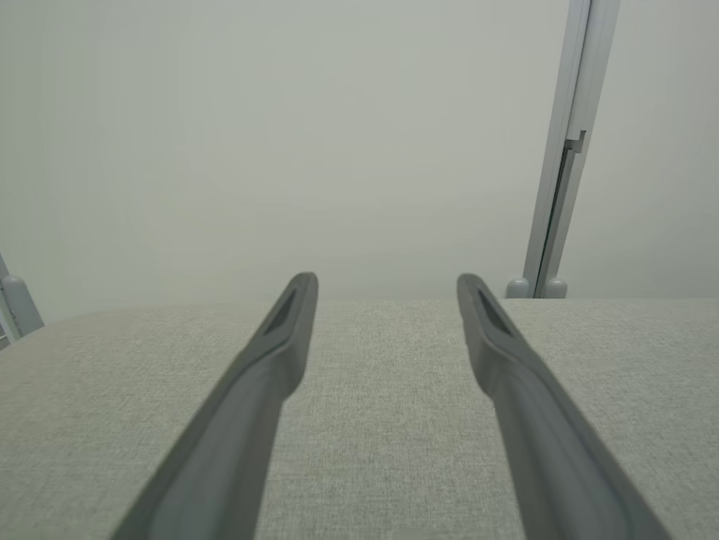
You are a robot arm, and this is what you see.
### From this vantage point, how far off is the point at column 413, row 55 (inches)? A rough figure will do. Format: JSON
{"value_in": 20}

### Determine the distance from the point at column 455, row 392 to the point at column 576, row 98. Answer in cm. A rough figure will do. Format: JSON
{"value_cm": 51}

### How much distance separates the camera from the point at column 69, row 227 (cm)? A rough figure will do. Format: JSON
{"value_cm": 70}

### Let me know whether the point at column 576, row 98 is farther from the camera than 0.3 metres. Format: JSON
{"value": true}

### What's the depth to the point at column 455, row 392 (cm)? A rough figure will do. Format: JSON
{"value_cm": 25}

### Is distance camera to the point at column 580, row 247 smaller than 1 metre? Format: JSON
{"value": true}

